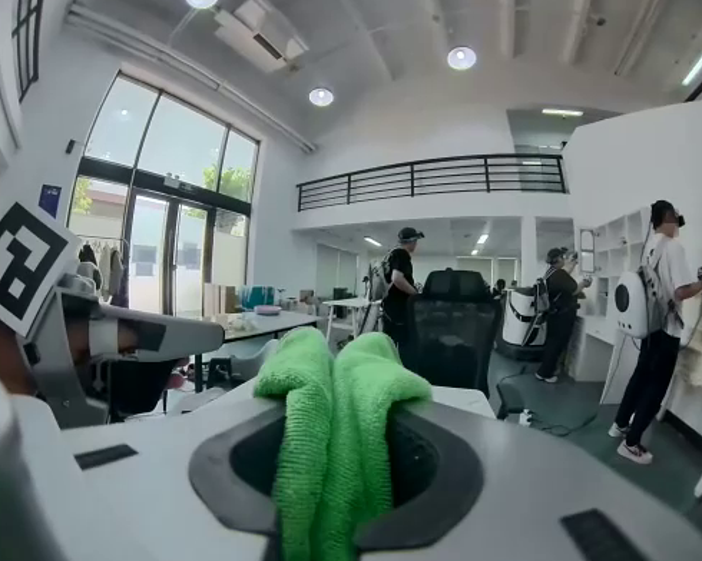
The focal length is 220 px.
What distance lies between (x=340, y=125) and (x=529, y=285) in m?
5.647

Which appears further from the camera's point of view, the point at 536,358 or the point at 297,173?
the point at 297,173

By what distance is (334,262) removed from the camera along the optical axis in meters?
7.191

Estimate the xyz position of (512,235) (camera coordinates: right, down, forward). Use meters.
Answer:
(3.498, -0.980, 4.065)

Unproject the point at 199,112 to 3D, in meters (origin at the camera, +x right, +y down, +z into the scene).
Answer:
(-3.015, -3.423, 3.152)

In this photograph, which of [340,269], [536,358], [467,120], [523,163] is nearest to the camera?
[536,358]

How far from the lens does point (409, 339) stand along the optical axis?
1.187 meters

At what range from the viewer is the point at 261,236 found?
15.282ft

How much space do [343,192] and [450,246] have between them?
3089 mm

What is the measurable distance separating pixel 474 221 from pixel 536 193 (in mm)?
1260

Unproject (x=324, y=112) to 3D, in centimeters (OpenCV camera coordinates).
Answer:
(-68.5, -457.0, 499.3)

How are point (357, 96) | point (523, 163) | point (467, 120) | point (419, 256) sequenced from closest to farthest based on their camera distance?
point (523, 163) < point (467, 120) < point (357, 96) < point (419, 256)

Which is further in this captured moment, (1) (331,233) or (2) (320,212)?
(1) (331,233)

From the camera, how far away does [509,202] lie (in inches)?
130.49

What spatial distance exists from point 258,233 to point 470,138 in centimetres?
496.8

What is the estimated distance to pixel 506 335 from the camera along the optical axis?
113.09 inches

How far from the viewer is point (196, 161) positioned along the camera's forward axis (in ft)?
11.002

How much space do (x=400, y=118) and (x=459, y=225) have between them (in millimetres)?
2827

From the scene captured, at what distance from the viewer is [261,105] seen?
12.409ft

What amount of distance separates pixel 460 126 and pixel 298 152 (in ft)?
13.520

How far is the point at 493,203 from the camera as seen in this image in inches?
135.71

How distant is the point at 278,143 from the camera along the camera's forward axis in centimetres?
480.3

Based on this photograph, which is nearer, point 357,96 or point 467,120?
point 467,120
